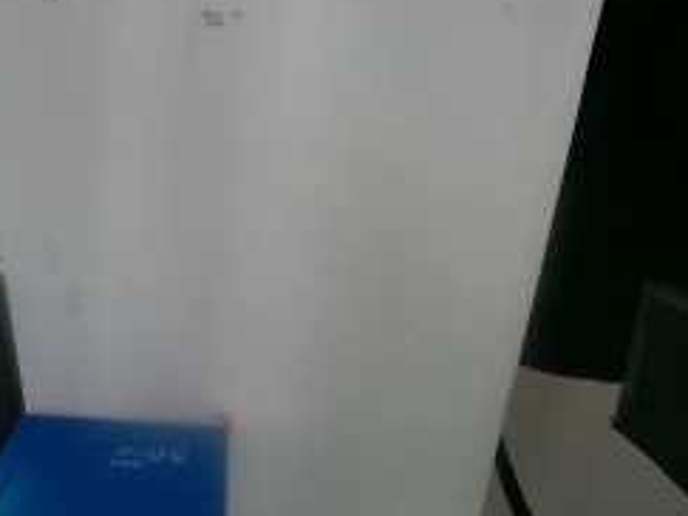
Query: I'm trying to figure out if the surface at (341, 66) or the surface at (409, 460) is closer to the camera. Which?
Result: the surface at (341, 66)
Query: What distance separates the surface at (409, 460) from the surface at (341, 66)?
Result: 20.2 cm
Query: How far is the surface at (437, 259) from me, looking through this camera?
Result: 29.8 cm
